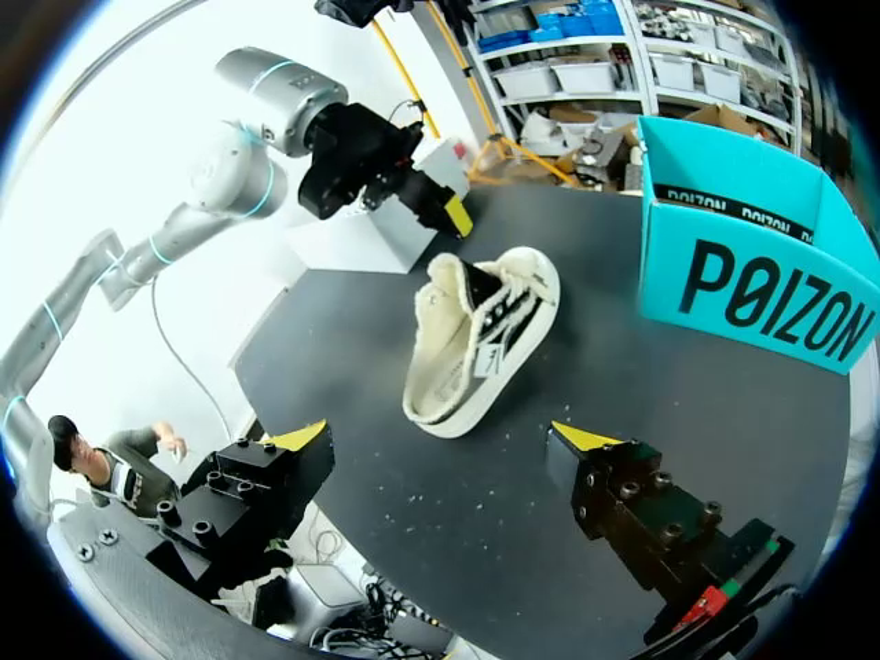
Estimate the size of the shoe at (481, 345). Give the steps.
Physical span: about 18.3 cm
Edge pixels: (471, 428), (492, 261)
Span in the image = sqrt((492 - 471)^2 + (428 - 261)^2) = 168 px
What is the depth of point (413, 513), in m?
0.264
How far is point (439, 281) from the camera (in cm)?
30.2
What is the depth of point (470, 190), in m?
0.626
